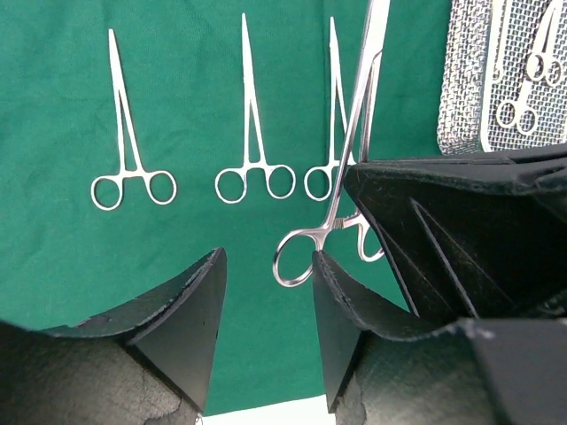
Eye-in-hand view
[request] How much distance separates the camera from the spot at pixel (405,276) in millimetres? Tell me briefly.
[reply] Maybe 125 millimetres.
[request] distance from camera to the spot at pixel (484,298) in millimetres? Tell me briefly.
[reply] I'd estimate 102 millimetres.
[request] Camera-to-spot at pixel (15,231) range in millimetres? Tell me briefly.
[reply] The spot at pixel (15,231) sits about 273 millimetres away.
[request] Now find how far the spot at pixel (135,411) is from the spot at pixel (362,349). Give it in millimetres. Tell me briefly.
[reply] ~45 millimetres
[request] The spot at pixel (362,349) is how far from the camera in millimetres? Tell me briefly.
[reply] Maybe 56 millimetres.
